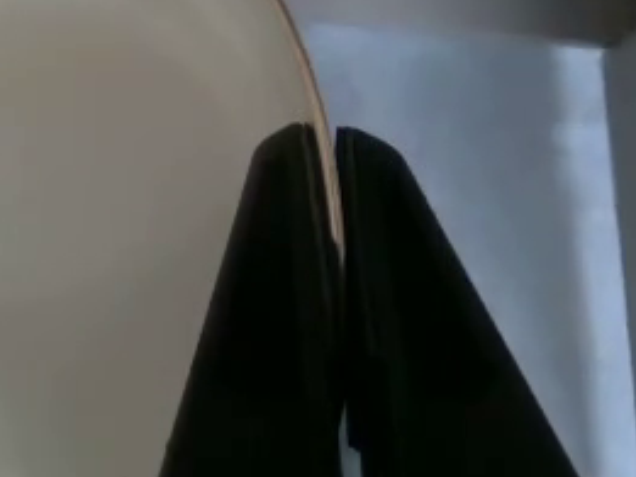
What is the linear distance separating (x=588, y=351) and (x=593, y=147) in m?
0.185

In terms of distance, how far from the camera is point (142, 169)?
5.97 inches

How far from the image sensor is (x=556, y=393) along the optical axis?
751 mm

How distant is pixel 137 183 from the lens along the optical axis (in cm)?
15.2

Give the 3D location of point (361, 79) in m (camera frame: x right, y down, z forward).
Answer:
(0.039, -0.147, 0.728)

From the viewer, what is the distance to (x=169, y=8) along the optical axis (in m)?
0.147

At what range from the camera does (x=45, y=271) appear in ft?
0.516

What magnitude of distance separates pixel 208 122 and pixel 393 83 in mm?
599

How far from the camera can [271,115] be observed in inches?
5.49

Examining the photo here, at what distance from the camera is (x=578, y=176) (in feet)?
2.388

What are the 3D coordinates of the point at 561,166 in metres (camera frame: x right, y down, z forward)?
(0.217, -0.066, 0.728)

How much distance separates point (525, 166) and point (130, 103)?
620 millimetres

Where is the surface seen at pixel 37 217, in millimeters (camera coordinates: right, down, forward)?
(-57, -4, 158)

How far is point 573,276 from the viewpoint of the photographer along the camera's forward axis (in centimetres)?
74.0

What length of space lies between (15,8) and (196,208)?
0.058 metres

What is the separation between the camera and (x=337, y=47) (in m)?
0.721

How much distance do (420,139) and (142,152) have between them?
59.8cm
